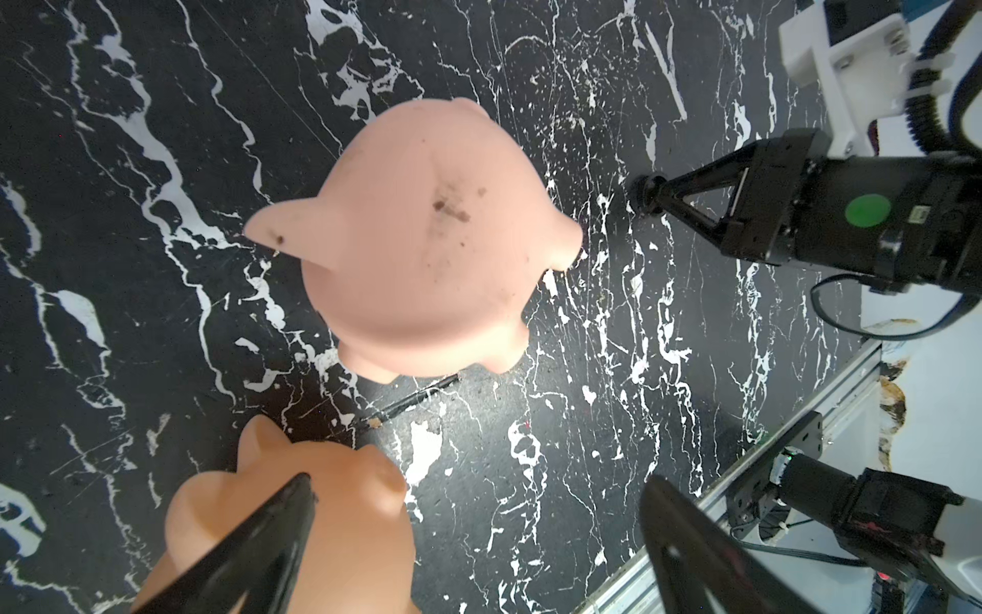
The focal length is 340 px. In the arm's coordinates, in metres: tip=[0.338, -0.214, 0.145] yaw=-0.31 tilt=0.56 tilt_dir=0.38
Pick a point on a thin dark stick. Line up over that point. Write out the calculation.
Thin dark stick: pixel (409, 398)
Spot straight below the gripper: (386, 363)
Error right in the picture ≈ 0.015 m
Error up in the picture ≈ -0.024 m
Picture right, in the arm's axes = (cos(yaw), sin(yaw)) = (cos(-0.31), sin(-0.31)) = (0.952, -0.305)
Picture up, in the arm's axes = (-sin(yaw), cos(yaw)) = (0.305, 0.952)
Move = error right * picture right + error up * picture up = 0.015 * (0.952, -0.305) + (-0.024) * (0.305, 0.952) = (0.007, -0.027) m
New position = tip + move = (0.338, -0.214) + (0.007, -0.027) = (0.345, -0.241) m
Length of the move = sqrt(0.007^2 + (-0.027)^2) = 0.028 m
Lined up before the move (within 0.02 m)? 0.028 >= 0.02, so no
